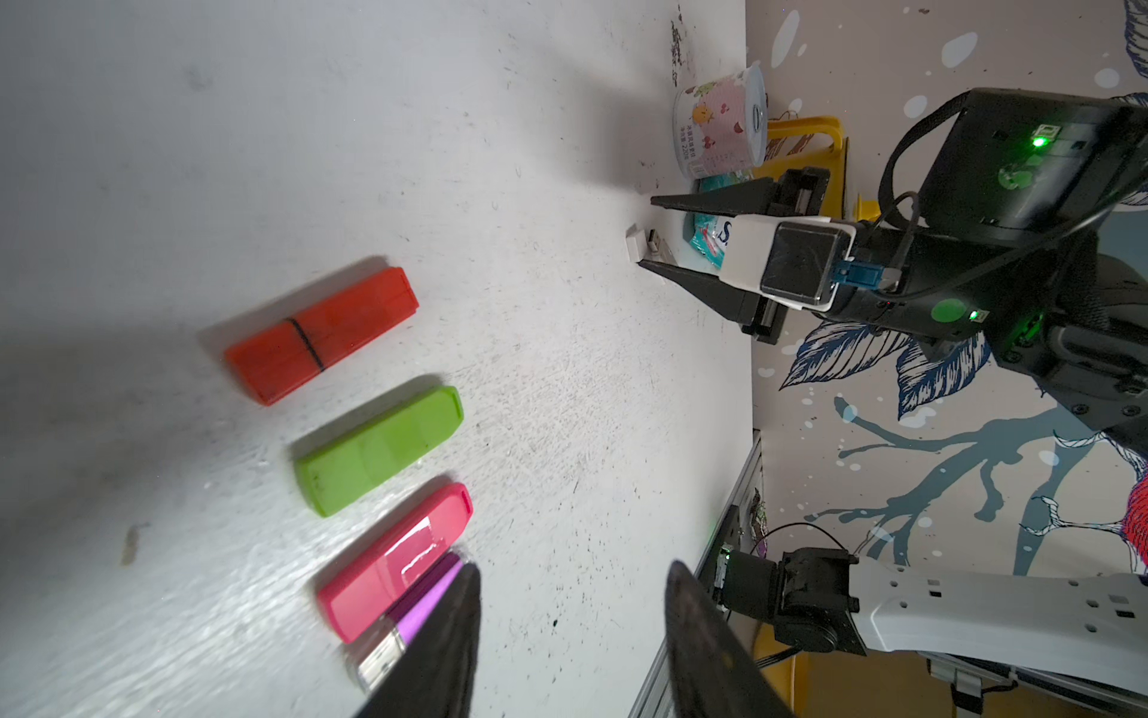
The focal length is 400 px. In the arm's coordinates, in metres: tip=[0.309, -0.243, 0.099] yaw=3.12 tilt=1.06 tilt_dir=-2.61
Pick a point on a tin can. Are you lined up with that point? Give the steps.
Tin can: at (720, 121)
Spot straight below the gripper: (374, 507)
Gap right in the picture ≈ 0.265 m
Gap up in the picture ≈ 0.230 m
Picture right, in the arm's axes = (cos(yaw), sin(yaw)) = (cos(3.12), sin(3.12)) = (-1.000, 0.022)
Picture up, in the arm's axes = (-sin(yaw), cos(yaw)) = (-0.022, -1.000)
Move = gap right × picture right + gap up × picture up = 0.265 × (-1.000, 0.022) + 0.230 × (-0.022, -1.000) = (-0.270, -0.224) m
New position = tip + move = (0.309, -0.243) + (-0.270, -0.224) = (0.039, -0.467) m
Length of the move = √((-0.270)² + (-0.224)²) = 0.351 m
Lined up (within 0.02 m)? 0.351 ≥ 0.02, so no
